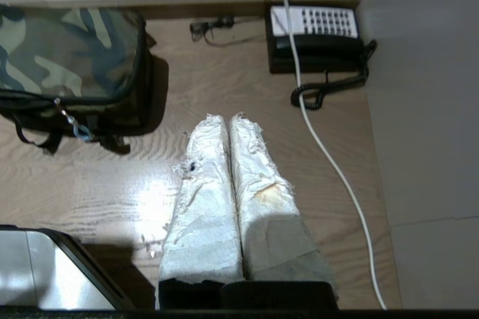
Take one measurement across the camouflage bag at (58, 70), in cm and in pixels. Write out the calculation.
Physical span ≈ 29.9 cm
Endpoints: (55, 149), (61, 9)
Apparent span = √((61 − 55)² + (149 − 9)²) = 140 px
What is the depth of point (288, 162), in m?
0.700
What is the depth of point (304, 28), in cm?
73.4
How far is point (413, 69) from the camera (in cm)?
56.3
